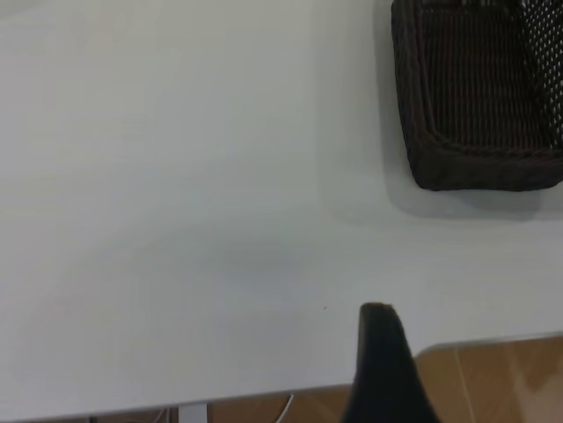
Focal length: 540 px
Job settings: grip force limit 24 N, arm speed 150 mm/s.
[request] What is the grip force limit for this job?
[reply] 24 N
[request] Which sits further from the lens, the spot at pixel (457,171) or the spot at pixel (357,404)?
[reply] Between the spot at pixel (357,404) and the spot at pixel (457,171), the greater distance from the camera belongs to the spot at pixel (457,171).
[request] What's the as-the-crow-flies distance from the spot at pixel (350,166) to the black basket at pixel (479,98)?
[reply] As the crow flies, the spot at pixel (350,166) to the black basket at pixel (479,98) is 15.1 centimeters.
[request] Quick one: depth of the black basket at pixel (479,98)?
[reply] The black basket at pixel (479,98) is at a depth of 55.7 centimeters.
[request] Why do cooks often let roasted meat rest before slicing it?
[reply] Resting helps the meat keep more of its juices when it is cut.
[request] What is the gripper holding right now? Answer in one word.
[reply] Nothing
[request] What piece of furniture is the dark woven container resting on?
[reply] A white table
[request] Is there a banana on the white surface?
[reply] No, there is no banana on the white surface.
